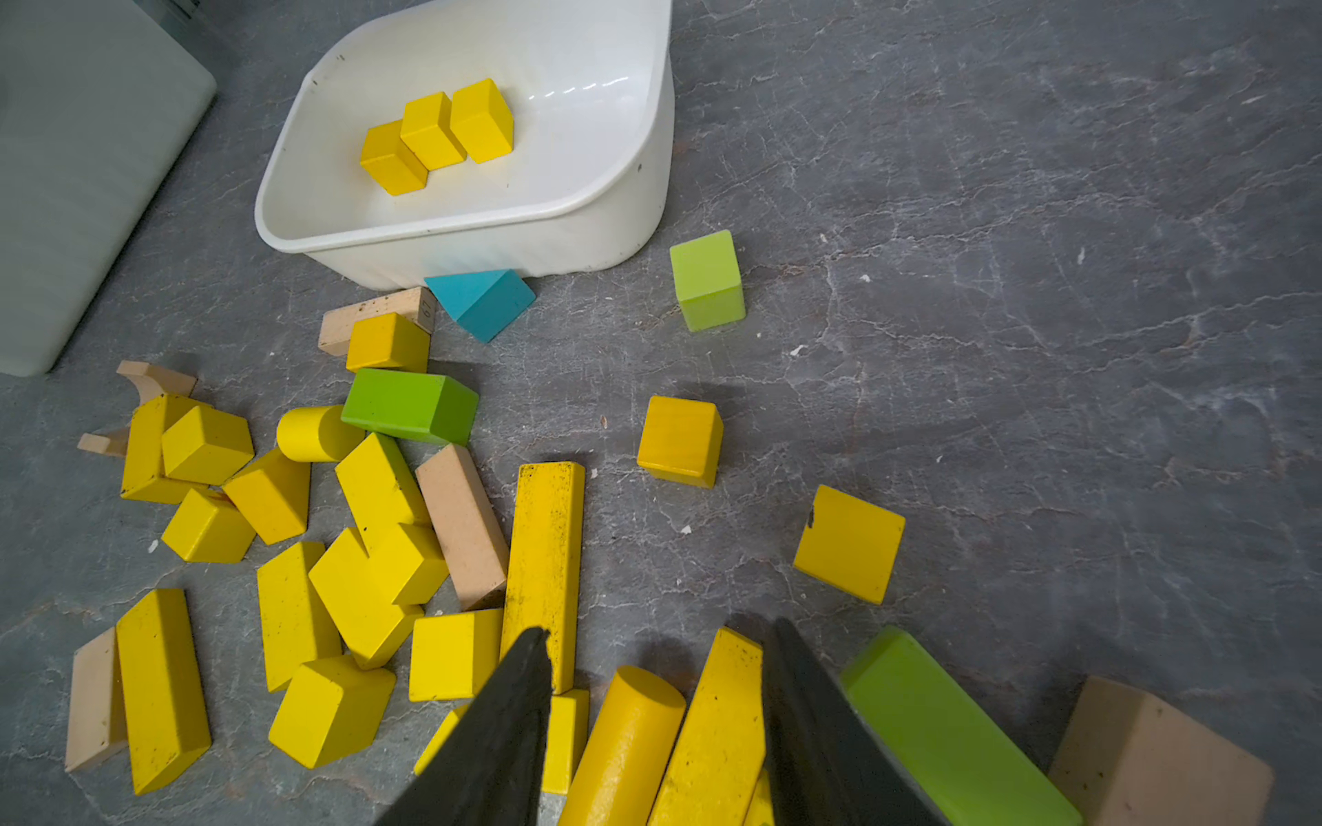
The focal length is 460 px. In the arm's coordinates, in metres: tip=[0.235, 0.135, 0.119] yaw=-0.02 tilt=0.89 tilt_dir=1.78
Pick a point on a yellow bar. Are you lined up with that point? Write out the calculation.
Yellow bar: pixel (721, 721)
Spot straight below the gripper: (719, 637)
Gap right in the image ≈ 0.000 m
Gap up in the image ≈ -0.027 m
Image right, in the arm's axes = (cos(yaw), sin(yaw)) = (cos(-0.02), sin(-0.02)) = (1.000, -0.020)
Image up, in the arm's axes = (-sin(yaw), cos(yaw)) = (0.020, 1.000)
Move = gap right · image right + gap up · image up = 0.000 · (1.000, -0.020) + (-0.027) · (0.020, 1.000) = (-0.001, -0.027) m
Target = tip + move = (0.235, 0.135) + (-0.001, -0.027) = (0.234, 0.108) m
Length of the move = √((-0.001)² + (-0.027)²) = 0.027 m
Lined up (within 0.02 m)? 0.027 ≥ 0.02, so no
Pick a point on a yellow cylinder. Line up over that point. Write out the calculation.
Yellow cylinder: pixel (628, 737)
Spot straight below the gripper: (719, 637)
Gap right in the image ≈ -0.032 m
Gap up in the image ≈ -0.032 m
Image right, in the arm's axes = (cos(yaw), sin(yaw)) = (cos(-0.02), sin(-0.02)) = (1.000, -0.020)
Image up, in the arm's axes = (-sin(yaw), cos(yaw)) = (0.020, 1.000)
Move = gap right · image right + gap up · image up = -0.032 · (1.000, -0.020) + (-0.032) · (0.020, 1.000) = (-0.033, -0.031) m
Target = tip + move = (0.235, 0.135) + (-0.033, -0.031) = (0.202, 0.104) m
Length of the move = √((-0.033)² + (-0.031)²) = 0.045 m
Lined up before moving (within 0.02 m)? 0.045 ≥ 0.02, so no
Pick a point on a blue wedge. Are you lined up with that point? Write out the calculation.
Blue wedge: pixel (483, 300)
Spot straight below the gripper: (719, 637)
Gap right in the image ≈ -0.118 m
Gap up in the image ≈ 0.154 m
Image right, in the arm's axes = (cos(yaw), sin(yaw)) = (cos(-0.02), sin(-0.02)) = (1.000, -0.020)
Image up, in the arm's axes = (-sin(yaw), cos(yaw)) = (0.020, 1.000)
Move = gap right · image right + gap up · image up = -0.118 · (1.000, -0.020) + 0.154 · (0.020, 1.000) = (-0.115, 0.156) m
Target = tip + move = (0.235, 0.135) + (-0.115, 0.156) = (0.120, 0.291) m
Length of the move = √((-0.115)² + 0.156²) = 0.194 m
Lined up (within 0.02 m)? 0.194 ≥ 0.02, so no
